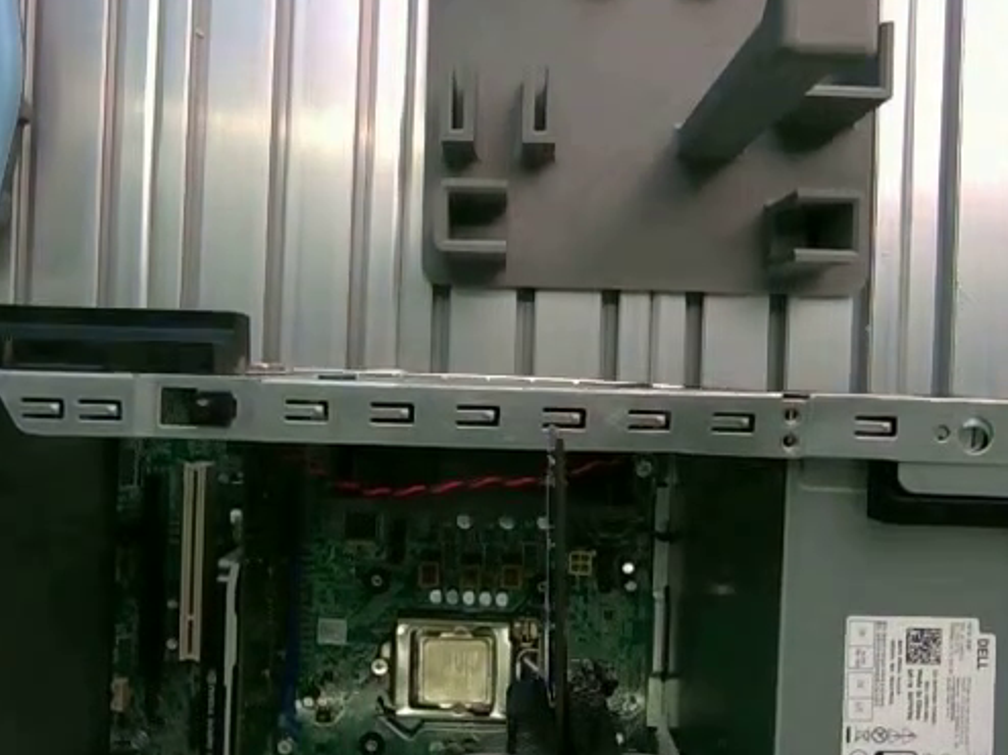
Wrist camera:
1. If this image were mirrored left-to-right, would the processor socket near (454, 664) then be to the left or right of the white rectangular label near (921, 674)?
Right
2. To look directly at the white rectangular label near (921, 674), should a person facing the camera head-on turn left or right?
Left
